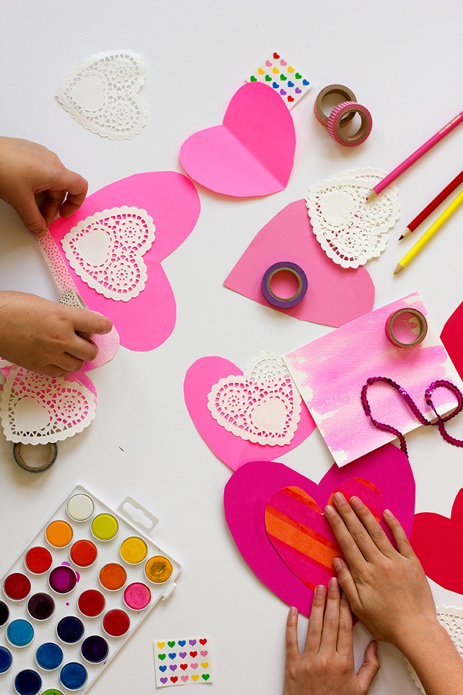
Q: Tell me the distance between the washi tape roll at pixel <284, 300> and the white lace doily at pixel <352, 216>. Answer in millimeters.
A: 113 mm
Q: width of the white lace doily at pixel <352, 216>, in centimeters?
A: 10.2 cm
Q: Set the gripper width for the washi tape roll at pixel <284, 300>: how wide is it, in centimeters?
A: 4.7 cm
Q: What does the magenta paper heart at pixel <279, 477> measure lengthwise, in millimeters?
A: 192 mm
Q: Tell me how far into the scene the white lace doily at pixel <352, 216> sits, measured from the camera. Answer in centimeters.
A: 96.3 cm
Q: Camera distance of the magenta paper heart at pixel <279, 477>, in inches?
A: 37.3 in
